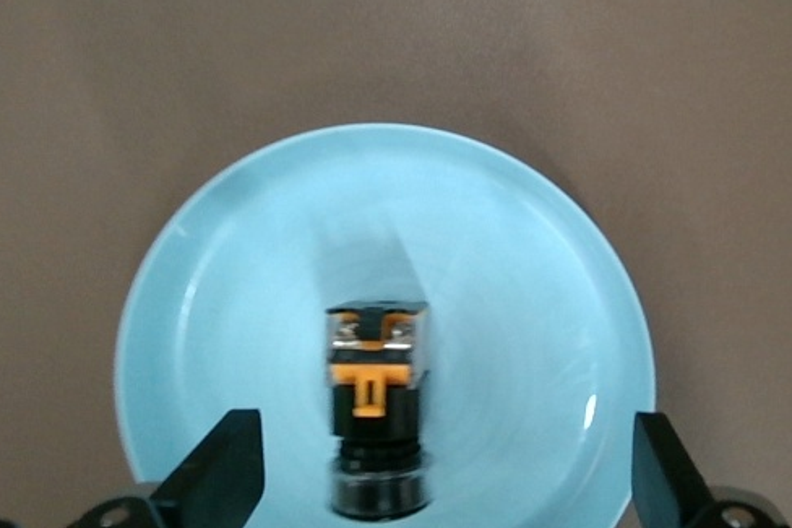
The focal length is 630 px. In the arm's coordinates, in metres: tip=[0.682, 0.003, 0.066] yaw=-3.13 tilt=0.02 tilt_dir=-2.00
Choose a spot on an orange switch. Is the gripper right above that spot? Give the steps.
Orange switch: at (380, 410)
Spot straight below the gripper: (457, 366)
Gap right in the picture: about -0.024 m
Gap up in the picture: about -0.004 m
Picture right, in the arm's axes = (cos(yaw), sin(yaw)) = (cos(-3.13), sin(-3.13)) = (-1.000, -0.012)
Picture up, in the arm's axes = (-sin(yaw), cos(yaw)) = (0.012, -1.000)
Move = gap right * picture right + gap up * picture up = -0.024 * (-1.000, -0.012) + (-0.004) * (0.012, -1.000) = (0.024, 0.004) m
New position = tip + move = (0.682, 0.003) + (0.024, 0.004) = (0.706, 0.007) m
Length of the move = sqrt(0.024^2 + 0.004^2) = 0.024 m
Lined up (within 0.02 m)? 0.024 >= 0.02, so no
